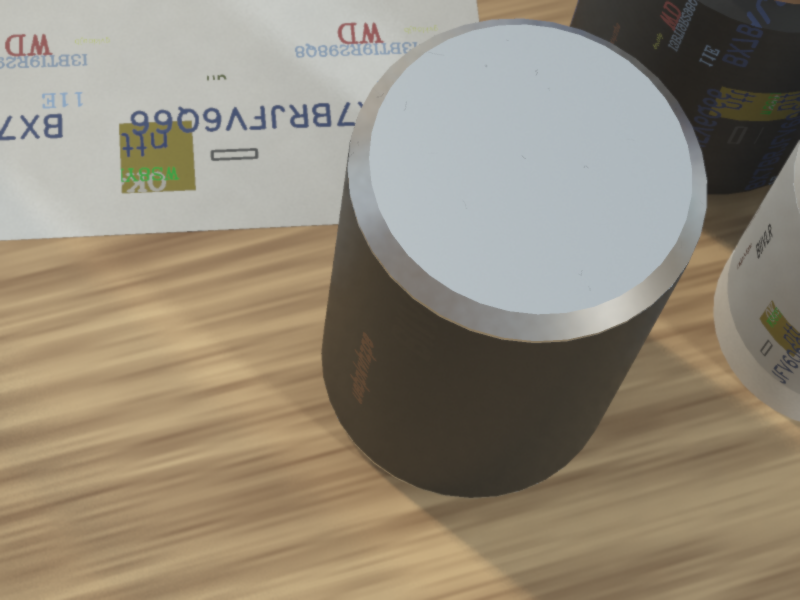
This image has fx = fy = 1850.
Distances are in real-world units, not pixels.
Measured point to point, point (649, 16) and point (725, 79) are 24 mm apart.
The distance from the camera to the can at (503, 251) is 366 mm.
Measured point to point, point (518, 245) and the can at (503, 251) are 3 mm apart.
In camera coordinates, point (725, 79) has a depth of 442 mm.
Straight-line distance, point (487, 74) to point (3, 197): 158 mm.
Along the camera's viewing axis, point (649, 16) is 440 mm out.
